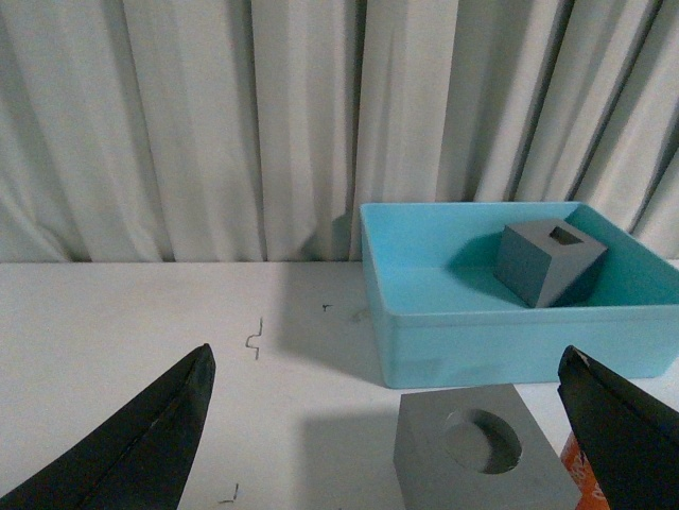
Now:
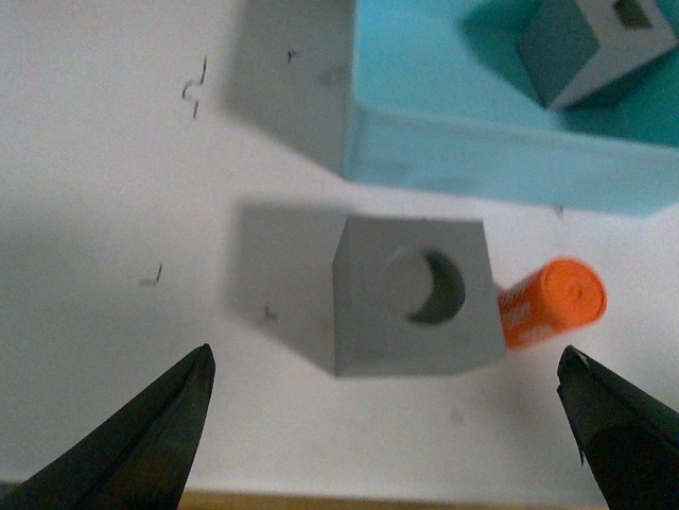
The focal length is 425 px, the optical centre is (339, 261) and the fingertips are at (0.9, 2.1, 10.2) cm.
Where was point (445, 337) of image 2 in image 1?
[516, 483]
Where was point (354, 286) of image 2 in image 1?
[422, 450]
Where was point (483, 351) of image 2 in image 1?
[557, 491]
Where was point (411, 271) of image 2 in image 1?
[467, 435]
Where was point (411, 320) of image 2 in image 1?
[481, 473]
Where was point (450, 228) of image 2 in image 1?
[487, 391]
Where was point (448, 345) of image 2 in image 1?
[522, 490]
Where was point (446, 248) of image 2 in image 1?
[489, 407]
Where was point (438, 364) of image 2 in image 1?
out of view
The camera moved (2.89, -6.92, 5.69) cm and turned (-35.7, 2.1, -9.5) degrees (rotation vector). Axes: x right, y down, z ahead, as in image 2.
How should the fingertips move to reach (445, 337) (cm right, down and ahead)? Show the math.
Same point in image 1: (516, 483)
Lens distortion: small
Corrected for the turn = (516, 483) rotated by (35.7, -2.1, 9.5) degrees = (465, 222)
Disparity in y = 222 − 337 = -115 px
Pixels from centre = 222 − 261 = -39 px
Depth = (focal length × move down − pixels from centre × move ahead) ÷ disparity = (425 × (-6.92) − (-39) × 5.69) ÷ (-115) = (-2941 − (-221.91)) ÷ (-115) = -2719.09 ÷ (-115) = 23.6 cm
Right of the camera = (x − centre x) × depth ÷ focal length = (445 − 339) × 23.6 ÷ 425 = 5.9 cm
Down from the camera = (y − centre y) × depth ÷ focal length = (337 − 261) × 23.6 ÷ 425 = 4.2 cm
Offset = (right, down, depth) − fingertips = (5.9, 4.2, 23.6) − (0.9, 2.1, 10.2) = (5.0, 2.1, 13.4) cm
Between the fingers? no
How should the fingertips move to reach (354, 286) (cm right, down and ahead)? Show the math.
Same point in image 1: (422, 450)
Lens distortion: small
Corrected for the turn = (422, 450) rotated by (35.7, -2.1, 9.5) degrees = (392, 183)
Disparity in y = 183 − 286 = -103 px
Pixels from centre = 183 − 261 = -78 px
Depth = (focal length × move down − pixels from centre × move ahead) ÷ disparity = (425 × (-6.92) − (-78) × 5.69) ÷ (-103) = (-2941 − (-443.82)) ÷ (-103) = -2497.18 ÷ (-103) = 24.2 cm
Right of the camera = (x − centre x) × depth ÷ focal length = (354 − 339) × 24.2 ÷ 425 = 0.9 cm
Down from the camera = (y − centre y) × depth ÷ focal length = (286 − 261) × 24.2 ÷ 425 = 1.4 cm
Offset = (right, down, depth) − fingertips = (0.9, 1.4, 24.2) − (0.9, 2.1, 10.2) = (0.0, -0.7, 14.0) cm
Between the fingers? no
